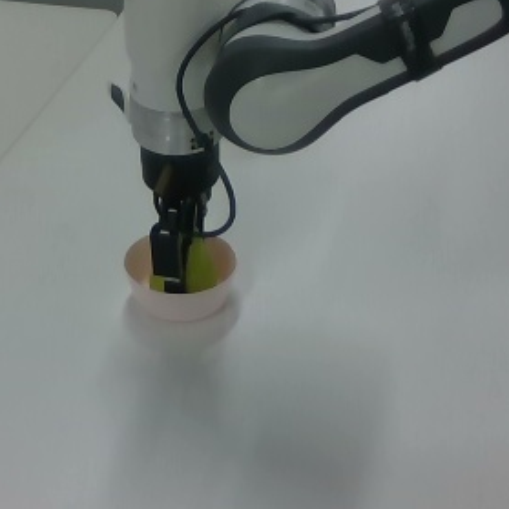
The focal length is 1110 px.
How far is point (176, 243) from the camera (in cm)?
102.2
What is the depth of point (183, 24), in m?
0.898
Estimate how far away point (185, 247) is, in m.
1.062
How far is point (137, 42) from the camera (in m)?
0.923
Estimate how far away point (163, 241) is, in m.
1.024
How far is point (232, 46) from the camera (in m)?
0.856
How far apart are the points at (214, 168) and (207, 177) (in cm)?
1.1
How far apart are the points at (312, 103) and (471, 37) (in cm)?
12.1
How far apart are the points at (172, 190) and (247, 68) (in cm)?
20.9
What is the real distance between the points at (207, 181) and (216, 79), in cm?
18.2
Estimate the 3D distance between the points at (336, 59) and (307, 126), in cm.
5.7
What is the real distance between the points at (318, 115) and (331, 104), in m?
0.012
